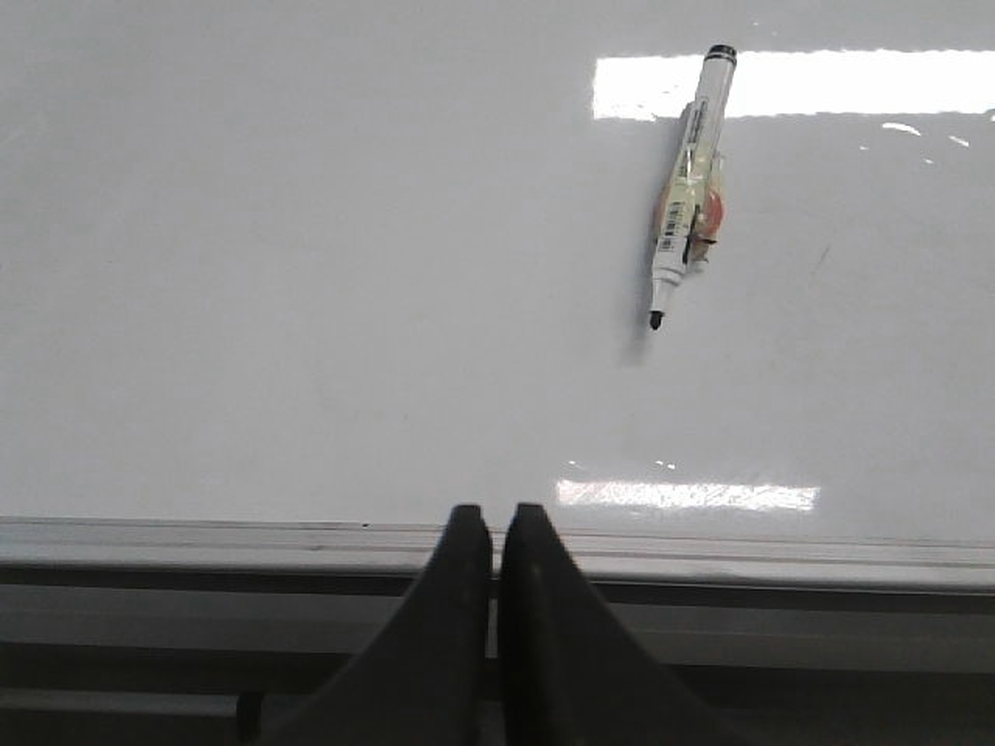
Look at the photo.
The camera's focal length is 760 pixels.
the marker ahead of fingertips along the tool axis: 23.5 cm
the marker left/right of gripper: Right
hand-cam up/down offset from the tool axis to the marker: 0.5 cm up
